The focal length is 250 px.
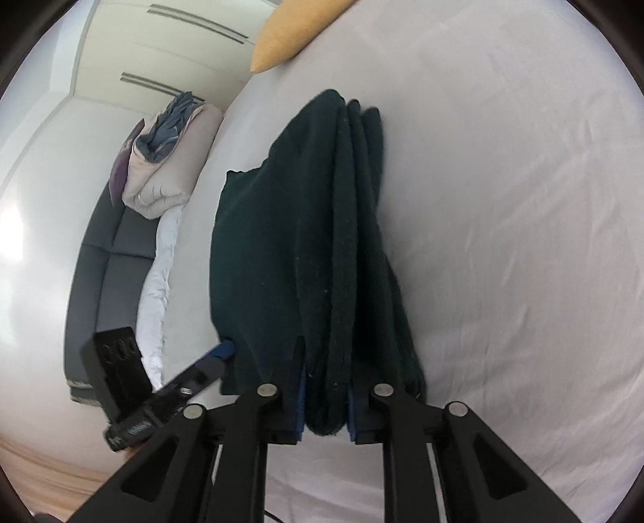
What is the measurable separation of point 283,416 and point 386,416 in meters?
0.033

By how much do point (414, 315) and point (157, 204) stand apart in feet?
5.420

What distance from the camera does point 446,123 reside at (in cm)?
13.9

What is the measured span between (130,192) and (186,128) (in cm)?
53.7

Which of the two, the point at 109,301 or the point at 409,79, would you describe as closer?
the point at 409,79

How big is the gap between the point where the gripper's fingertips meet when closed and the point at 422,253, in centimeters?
8.1

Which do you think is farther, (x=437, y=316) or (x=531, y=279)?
(x=437, y=316)

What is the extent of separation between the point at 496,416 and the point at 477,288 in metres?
0.071

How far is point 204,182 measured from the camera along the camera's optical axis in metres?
0.919

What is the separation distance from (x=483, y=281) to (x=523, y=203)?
5.1 cm

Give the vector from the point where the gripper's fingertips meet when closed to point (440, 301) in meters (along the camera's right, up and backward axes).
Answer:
(0.068, 0.021, 0.000)

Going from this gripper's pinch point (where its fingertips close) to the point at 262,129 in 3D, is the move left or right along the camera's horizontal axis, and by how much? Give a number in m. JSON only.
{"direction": "left", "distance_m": 0.134}

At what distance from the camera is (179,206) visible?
1269mm

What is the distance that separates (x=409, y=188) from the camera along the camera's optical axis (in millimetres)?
159

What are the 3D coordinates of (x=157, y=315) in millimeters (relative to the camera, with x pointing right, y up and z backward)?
(-824, -206, -1034)

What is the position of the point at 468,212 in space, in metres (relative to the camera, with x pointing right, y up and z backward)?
(0.087, 0.037, -0.124)

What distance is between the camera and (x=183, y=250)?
3.019 feet

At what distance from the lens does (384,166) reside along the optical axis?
0.592ft

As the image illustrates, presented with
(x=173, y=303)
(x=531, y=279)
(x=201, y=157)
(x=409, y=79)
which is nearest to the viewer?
(x=531, y=279)

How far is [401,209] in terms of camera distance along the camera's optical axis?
6.38 inches

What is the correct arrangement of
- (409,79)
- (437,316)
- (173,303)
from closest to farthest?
(437,316), (409,79), (173,303)

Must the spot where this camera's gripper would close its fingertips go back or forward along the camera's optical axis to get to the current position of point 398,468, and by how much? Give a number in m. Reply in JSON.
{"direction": "back", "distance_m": 0.086}

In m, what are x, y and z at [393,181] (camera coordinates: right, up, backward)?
(0.055, 0.071, -0.172)

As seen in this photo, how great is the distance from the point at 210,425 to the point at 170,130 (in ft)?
4.958

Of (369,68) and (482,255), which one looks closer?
(482,255)

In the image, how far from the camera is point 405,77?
17.3 centimetres

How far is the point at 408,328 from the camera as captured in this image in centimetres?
13.8
